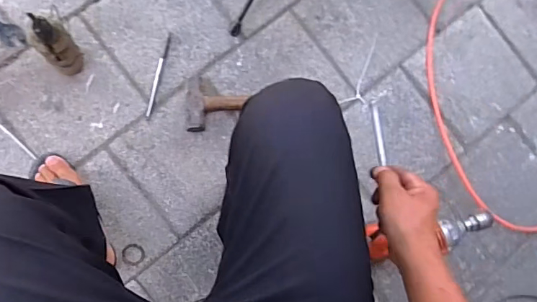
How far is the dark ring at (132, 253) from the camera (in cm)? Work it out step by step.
Opposite edges: (121, 254), (145, 254)
Real span parallel to the image plane ≈ 5.0 cm
Span in the image = 145 - 121 = 24 px
Focal length ≈ 440 px
Depth = focal length · real span / span in the image = 440 · 5.0 / 24 = 91.7 cm
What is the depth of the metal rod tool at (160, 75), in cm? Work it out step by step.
Opposite edges: (169, 32), (147, 119)
Real span parallel to the image plane ≈ 19.1 cm
Span in the image = √((169 - 147)² + (119 - 32)²) = 90 px
Depth = focal length · real span / span in the image = 440 · 19.1 / 90 = 93.4 cm
